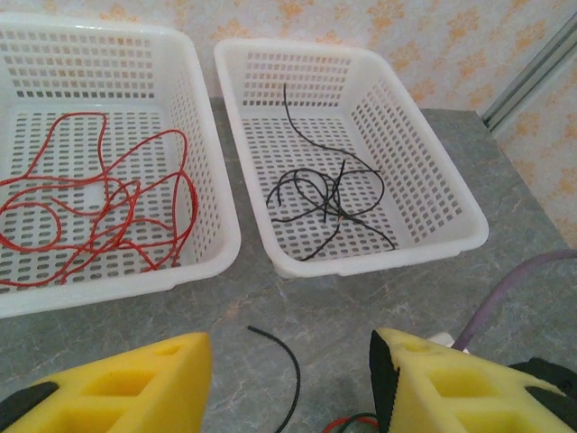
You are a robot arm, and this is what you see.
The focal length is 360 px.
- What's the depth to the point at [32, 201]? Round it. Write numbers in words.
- Thirty-eight centimetres.
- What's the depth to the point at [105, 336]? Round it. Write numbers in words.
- Thirty-four centimetres.
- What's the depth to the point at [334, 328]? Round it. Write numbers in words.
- Forty centimetres.
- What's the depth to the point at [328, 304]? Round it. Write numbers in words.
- Forty-one centimetres.
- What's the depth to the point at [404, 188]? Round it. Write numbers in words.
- Forty-nine centimetres.
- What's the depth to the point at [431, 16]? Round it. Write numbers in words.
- Fifty-three centimetres.
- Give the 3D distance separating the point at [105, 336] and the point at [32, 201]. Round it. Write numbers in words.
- Seventeen centimetres.
